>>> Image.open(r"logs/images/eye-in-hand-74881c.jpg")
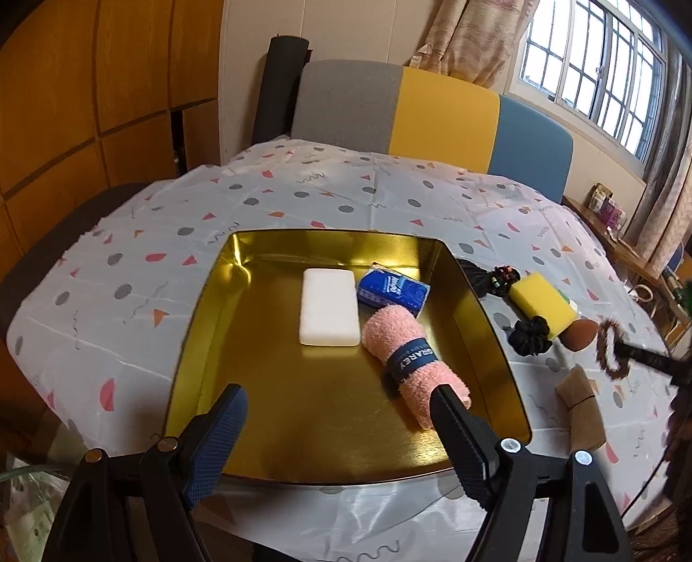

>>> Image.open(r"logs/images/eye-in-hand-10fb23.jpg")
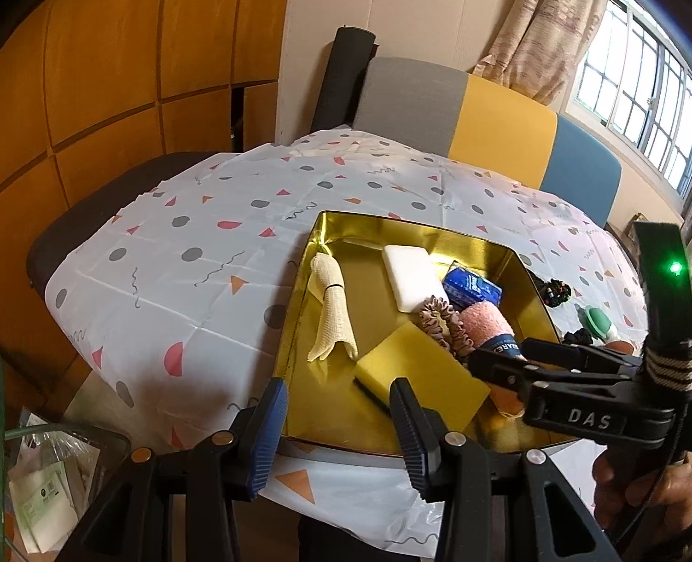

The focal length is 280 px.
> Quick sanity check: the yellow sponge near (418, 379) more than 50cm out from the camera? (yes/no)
No.
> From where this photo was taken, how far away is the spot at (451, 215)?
Depth: 51.2cm.
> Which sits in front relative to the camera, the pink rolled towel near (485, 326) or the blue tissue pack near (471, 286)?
The nearer one is the pink rolled towel.
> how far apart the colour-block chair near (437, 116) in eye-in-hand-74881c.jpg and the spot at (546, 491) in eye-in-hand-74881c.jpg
roughly 110.0cm
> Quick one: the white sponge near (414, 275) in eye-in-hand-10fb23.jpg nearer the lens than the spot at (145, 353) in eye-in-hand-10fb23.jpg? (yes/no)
No.
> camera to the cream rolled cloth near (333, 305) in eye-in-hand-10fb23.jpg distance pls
Looks like 24.4cm.
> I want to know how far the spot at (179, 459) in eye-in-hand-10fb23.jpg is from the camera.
It's 6.1cm away.
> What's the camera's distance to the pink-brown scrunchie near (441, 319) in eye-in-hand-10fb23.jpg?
Around 27.8cm.
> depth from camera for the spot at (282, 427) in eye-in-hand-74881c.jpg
Around 20.8cm.
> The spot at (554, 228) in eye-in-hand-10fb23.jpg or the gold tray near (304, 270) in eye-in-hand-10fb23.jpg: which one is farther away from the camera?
Probably the spot at (554, 228) in eye-in-hand-10fb23.jpg.
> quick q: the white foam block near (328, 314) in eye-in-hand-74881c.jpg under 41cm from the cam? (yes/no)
Yes.
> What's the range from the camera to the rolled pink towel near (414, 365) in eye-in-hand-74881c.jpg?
Its depth is about 22.1cm.
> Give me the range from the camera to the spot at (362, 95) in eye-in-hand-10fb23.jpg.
94.4cm.
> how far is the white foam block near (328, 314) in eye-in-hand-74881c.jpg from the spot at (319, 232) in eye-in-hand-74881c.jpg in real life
Straight line: 12.0cm.
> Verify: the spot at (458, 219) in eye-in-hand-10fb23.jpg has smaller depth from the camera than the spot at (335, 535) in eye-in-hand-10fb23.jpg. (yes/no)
No.
